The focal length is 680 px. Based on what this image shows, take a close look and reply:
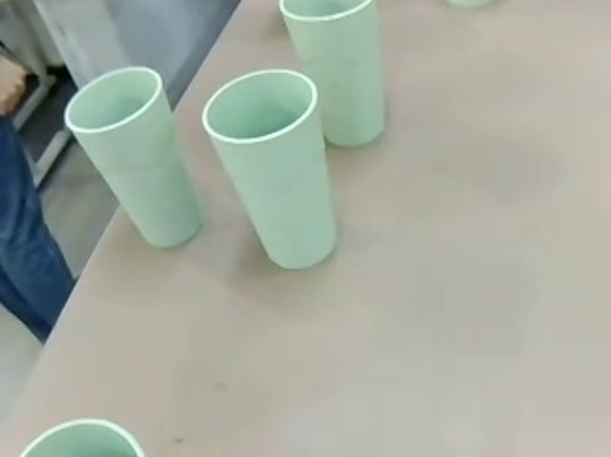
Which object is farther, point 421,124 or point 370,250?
point 421,124

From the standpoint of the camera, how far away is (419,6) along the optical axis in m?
0.878

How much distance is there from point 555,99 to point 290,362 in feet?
1.363

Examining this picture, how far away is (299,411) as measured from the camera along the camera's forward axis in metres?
0.506

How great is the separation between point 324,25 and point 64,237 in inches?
69.16

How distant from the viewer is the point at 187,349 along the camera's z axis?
1.859 ft

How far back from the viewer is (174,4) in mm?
2571

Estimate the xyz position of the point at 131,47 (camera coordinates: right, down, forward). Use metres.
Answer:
(-0.616, -0.663, 2.333)

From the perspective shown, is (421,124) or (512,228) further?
(421,124)

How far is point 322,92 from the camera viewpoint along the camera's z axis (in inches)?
25.73

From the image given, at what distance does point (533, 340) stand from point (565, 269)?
79 mm

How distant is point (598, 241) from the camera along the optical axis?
1.843ft

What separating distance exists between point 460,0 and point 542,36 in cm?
12.8

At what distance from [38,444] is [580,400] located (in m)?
0.377

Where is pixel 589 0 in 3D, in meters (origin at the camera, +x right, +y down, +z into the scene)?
(0.381, -0.316, 0.831)

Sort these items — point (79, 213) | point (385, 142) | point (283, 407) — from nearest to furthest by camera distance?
point (283, 407)
point (385, 142)
point (79, 213)

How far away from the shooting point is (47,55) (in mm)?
2730

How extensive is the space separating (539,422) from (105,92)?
0.459 m

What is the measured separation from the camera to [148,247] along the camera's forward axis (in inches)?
26.02

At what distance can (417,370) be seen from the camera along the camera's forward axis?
20.12 inches

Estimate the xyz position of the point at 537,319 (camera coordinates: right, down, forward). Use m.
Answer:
(0.187, 0.071, 0.521)

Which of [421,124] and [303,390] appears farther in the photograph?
[421,124]

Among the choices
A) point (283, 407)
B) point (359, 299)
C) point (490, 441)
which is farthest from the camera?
point (359, 299)
